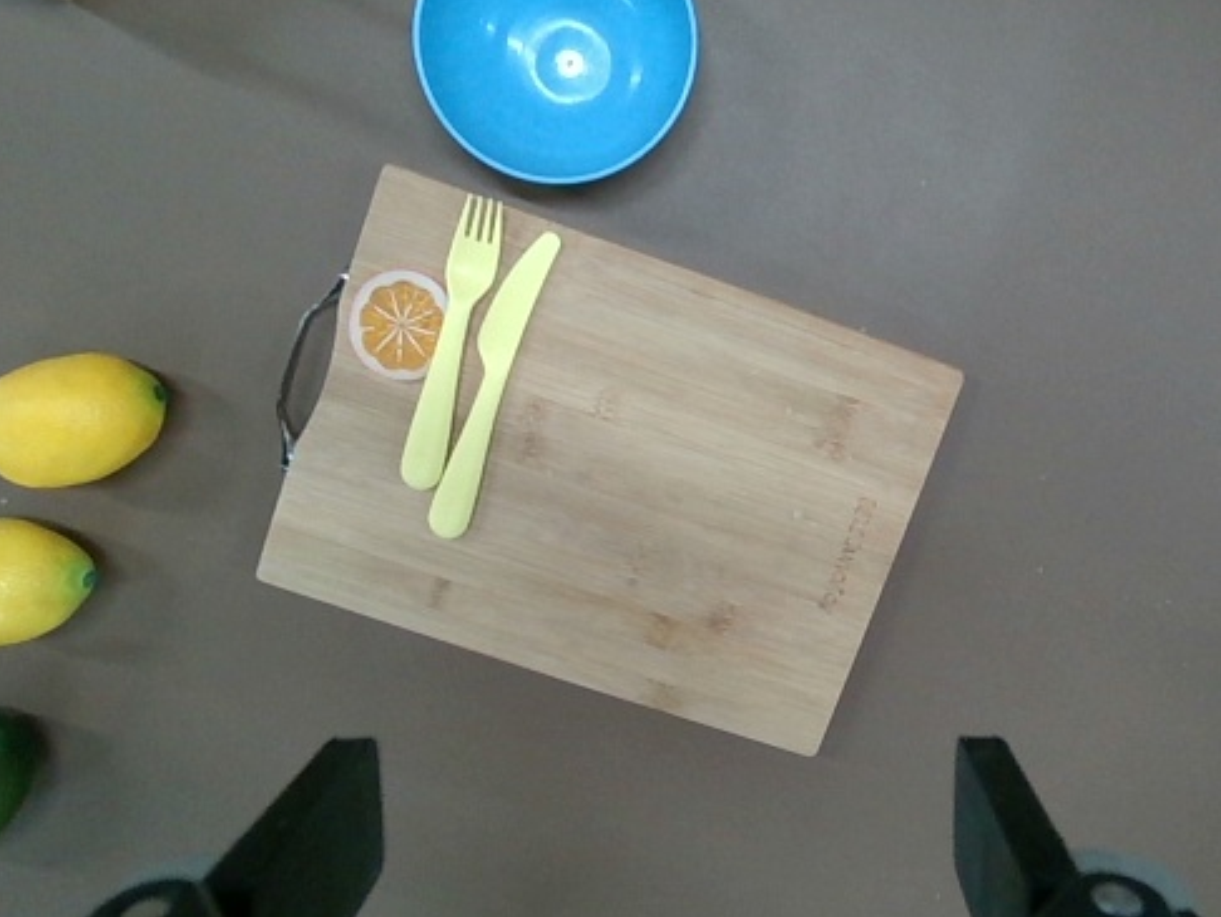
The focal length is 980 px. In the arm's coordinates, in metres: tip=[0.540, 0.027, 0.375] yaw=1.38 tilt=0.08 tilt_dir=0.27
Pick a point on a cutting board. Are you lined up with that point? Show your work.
Cutting board: pixel (611, 455)
Where the gripper would land: (687, 394)
Gap right in the image: about -0.042 m
Gap up in the image: about -0.032 m
Image right, in the arm's axes = (cos(yaw), sin(yaw)) = (cos(1.38), sin(1.38)) = (0.190, 0.982)
Image up, in the arm's axes = (-sin(yaw), cos(yaw)) = (-0.982, 0.190)
Move = gap right * image right + gap up * image up = -0.042 * (0.190, 0.982) + (-0.032) * (-0.982, 0.190) = (0.023, -0.047) m
New position = tip + move = (0.540, 0.027) + (0.023, -0.047) = (0.563, -0.020) m
Distance to move = sqrt(0.023^2 + (-0.047)^2) = 0.052 m
Lined up (within 0.02 m)? 0.052 >= 0.02, so no
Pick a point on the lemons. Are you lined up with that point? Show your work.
Lemons: pixel (69, 418)
Where the gripper would land: (687, 394)
Gap right in the image: about -0.305 m
Gap up in the image: about 0.004 m
Image right, in the arm's axes = (cos(yaw), sin(yaw)) = (cos(1.38), sin(1.38)) = (0.190, 0.982)
Image up, in the arm's axes = (-sin(yaw), cos(yaw)) = (-0.982, 0.190)
Move = gap right * image right + gap up * image up = -0.305 * (0.190, 0.982) + 0.004 * (-0.982, 0.190) = (-0.062, -0.299) m
New position = tip + move = (0.540, 0.027) + (-0.062, -0.299) = (0.478, -0.272) m
Distance to move = sqrt((-0.062)^2 + (-0.299)^2) = 0.305 m
Lined up (within 0.02 m)? 0.305 >= 0.02, so no
